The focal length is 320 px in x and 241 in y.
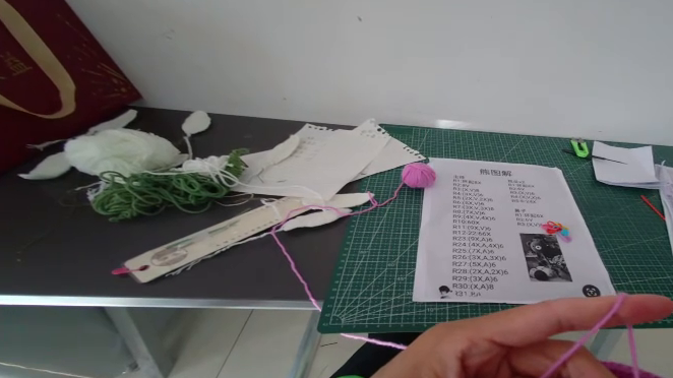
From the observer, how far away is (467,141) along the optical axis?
52.2cm

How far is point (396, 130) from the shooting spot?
556mm

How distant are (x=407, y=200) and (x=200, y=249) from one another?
0.715ft

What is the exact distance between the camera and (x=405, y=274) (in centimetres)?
31.1

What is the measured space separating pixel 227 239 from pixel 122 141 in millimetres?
177

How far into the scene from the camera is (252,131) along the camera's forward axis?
581mm

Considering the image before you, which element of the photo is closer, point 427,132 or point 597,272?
point 597,272

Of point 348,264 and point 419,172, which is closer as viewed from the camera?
point 348,264

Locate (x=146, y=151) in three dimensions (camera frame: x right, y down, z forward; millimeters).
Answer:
(-187, -49, 460)

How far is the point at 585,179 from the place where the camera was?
1.312ft

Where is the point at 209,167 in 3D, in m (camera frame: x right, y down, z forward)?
(-0.129, -0.028, 0.445)

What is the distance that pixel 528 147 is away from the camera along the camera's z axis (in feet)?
1.62

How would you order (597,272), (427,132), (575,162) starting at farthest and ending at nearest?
(427,132) > (575,162) > (597,272)

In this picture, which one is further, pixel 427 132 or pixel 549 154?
pixel 427 132

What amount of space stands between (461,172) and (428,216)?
0.12 m

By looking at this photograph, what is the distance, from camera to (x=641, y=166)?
0.40m

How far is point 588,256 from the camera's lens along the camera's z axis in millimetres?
284

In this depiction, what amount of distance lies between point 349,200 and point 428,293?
175mm

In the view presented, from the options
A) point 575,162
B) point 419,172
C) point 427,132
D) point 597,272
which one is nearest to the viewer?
point 597,272

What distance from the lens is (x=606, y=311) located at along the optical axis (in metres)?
0.08

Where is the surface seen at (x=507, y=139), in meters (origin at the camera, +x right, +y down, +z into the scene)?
(0.285, -0.124, 0.522)

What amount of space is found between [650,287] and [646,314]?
276 mm

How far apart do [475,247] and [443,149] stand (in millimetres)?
245
